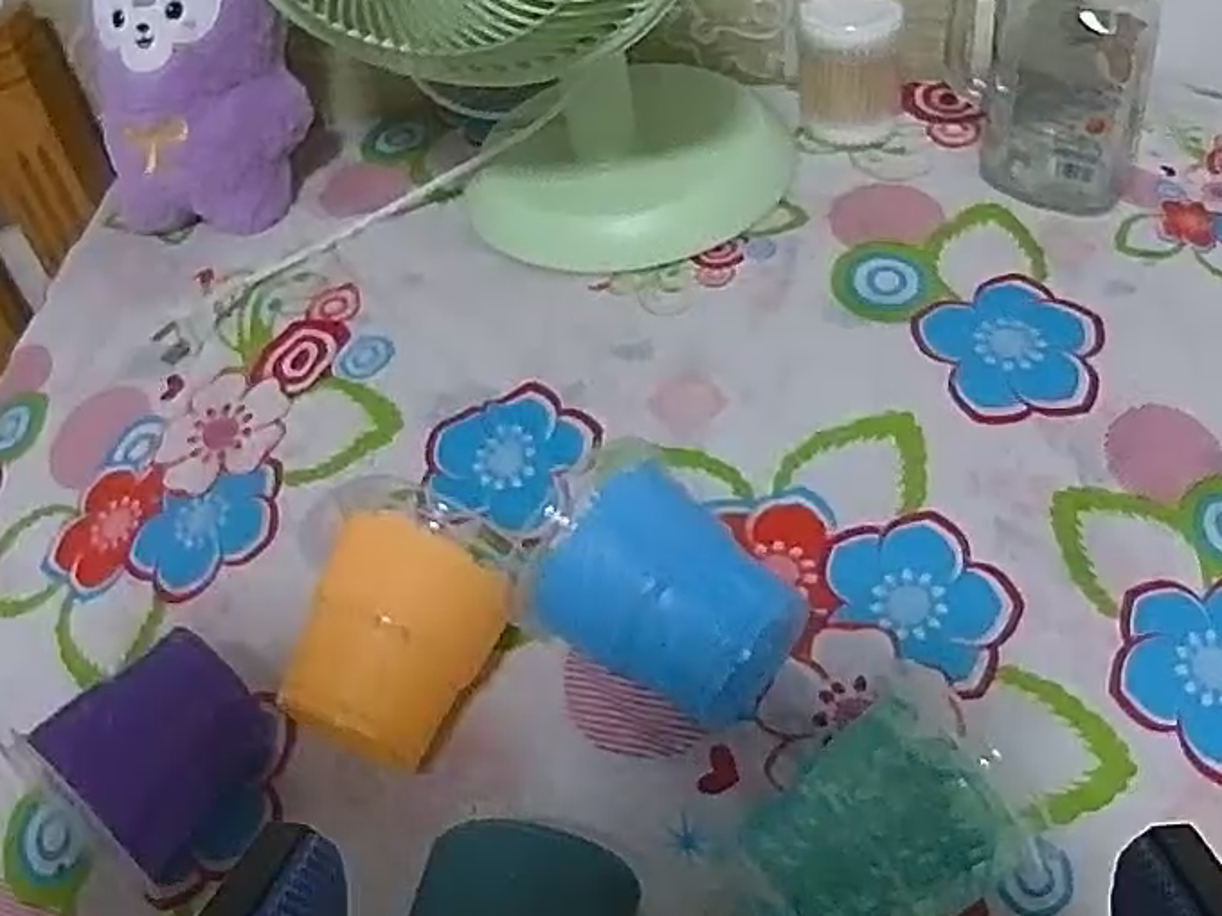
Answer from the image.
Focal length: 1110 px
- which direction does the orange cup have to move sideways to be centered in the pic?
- Right.
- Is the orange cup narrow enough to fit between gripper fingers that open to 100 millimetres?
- Yep.
